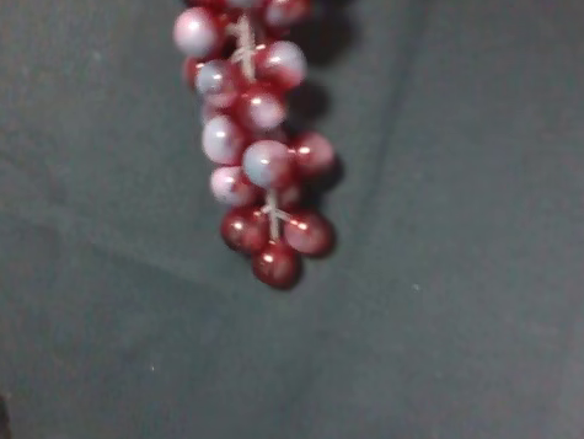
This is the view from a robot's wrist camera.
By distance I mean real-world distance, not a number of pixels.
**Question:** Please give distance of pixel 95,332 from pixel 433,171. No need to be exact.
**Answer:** 159 mm

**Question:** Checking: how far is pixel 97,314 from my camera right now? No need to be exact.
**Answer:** 313 mm

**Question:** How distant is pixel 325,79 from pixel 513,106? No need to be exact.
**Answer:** 82 mm

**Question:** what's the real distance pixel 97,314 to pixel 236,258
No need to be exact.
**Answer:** 62 mm

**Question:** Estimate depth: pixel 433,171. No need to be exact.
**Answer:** 325 mm

